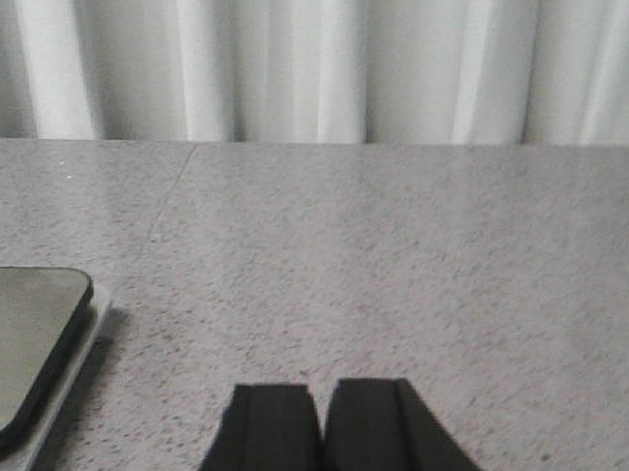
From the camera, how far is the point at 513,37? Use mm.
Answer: Maybe 655 mm.
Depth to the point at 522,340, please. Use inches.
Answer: Its depth is about 16.0 in.
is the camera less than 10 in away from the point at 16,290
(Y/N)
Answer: N.
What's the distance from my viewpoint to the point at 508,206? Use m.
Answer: 0.566 m.
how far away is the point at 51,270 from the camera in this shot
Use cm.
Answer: Estimated at 40.0 cm.
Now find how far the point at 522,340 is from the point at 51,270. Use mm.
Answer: I'd say 278 mm.
